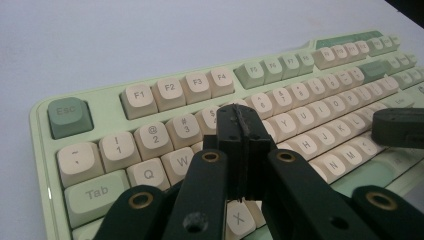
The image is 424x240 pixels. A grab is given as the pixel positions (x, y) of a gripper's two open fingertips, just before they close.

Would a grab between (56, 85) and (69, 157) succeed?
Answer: No

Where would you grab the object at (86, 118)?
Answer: [[23, 136], [108, 101]]

